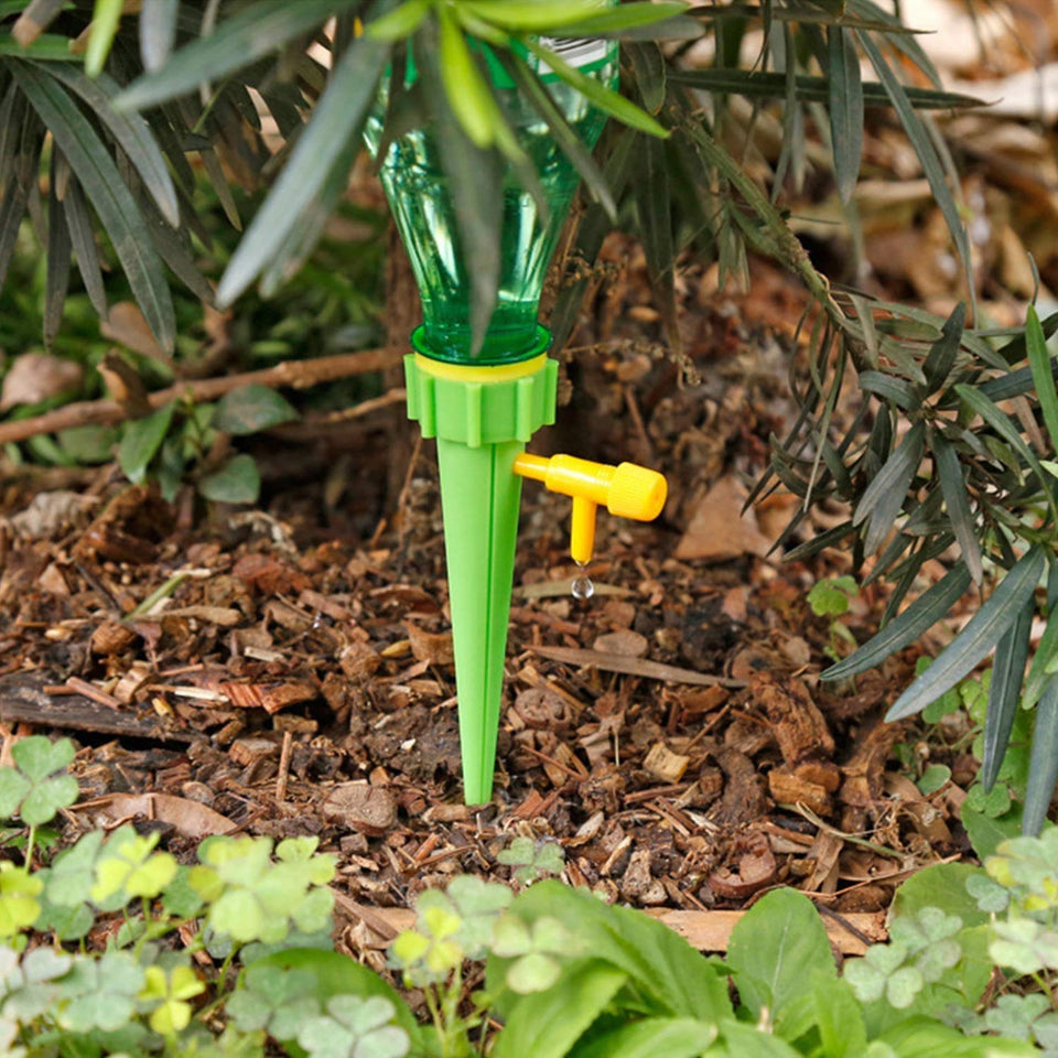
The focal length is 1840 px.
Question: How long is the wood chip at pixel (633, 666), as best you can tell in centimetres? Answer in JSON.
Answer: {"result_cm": 6}

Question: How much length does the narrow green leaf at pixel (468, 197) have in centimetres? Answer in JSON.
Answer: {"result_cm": 6}

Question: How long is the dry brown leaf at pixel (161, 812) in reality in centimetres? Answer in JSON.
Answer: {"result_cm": 4}

